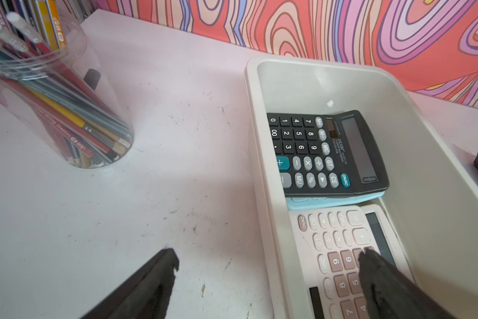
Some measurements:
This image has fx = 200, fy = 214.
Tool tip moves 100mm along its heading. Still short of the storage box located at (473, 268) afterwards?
No.

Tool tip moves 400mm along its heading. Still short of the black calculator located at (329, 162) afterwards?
No.

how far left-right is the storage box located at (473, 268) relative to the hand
200mm right.

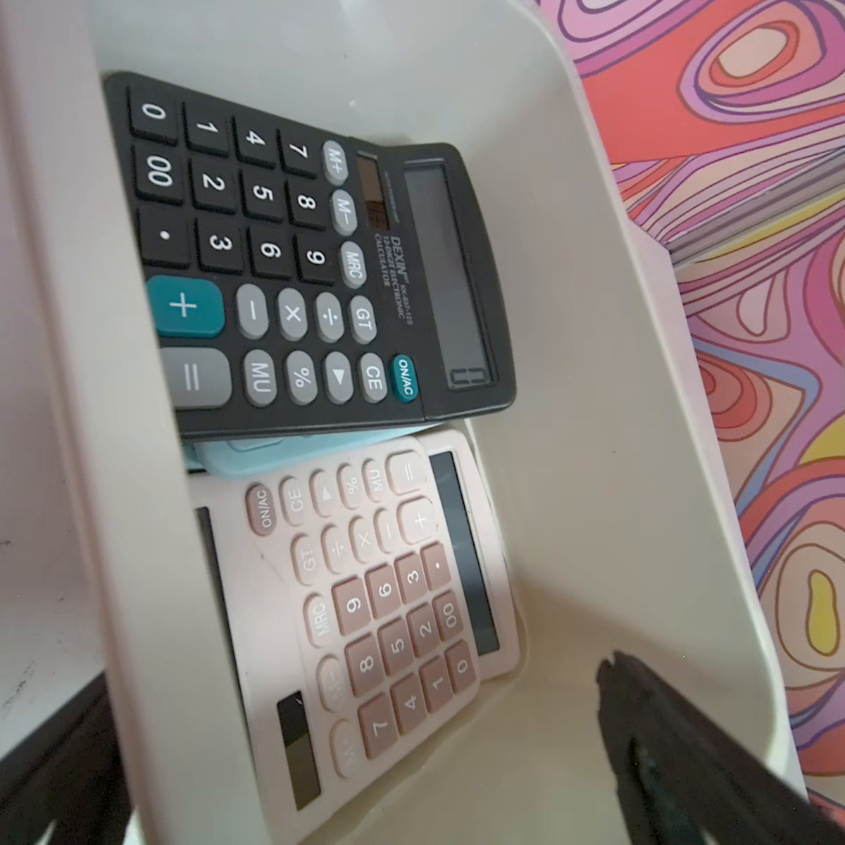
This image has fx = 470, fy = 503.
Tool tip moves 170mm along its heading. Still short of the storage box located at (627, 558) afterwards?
No.

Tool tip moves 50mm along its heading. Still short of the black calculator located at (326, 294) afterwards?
Yes.

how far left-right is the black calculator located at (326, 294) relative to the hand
17mm left.

